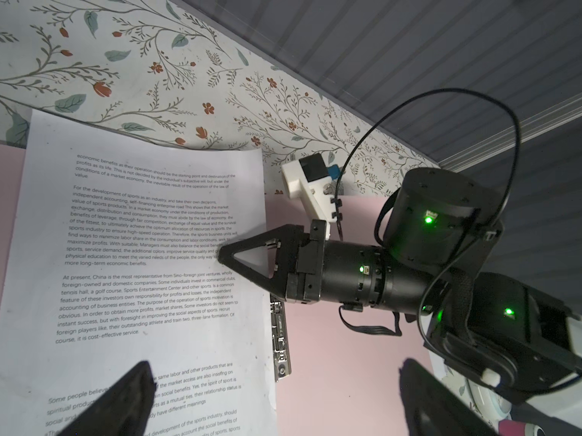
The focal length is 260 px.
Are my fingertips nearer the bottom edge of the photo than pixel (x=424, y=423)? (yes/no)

no

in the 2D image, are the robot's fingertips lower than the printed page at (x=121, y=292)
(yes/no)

yes

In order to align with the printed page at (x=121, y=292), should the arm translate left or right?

left

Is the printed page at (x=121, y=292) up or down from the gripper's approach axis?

down

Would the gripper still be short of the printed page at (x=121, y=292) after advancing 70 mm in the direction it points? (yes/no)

yes

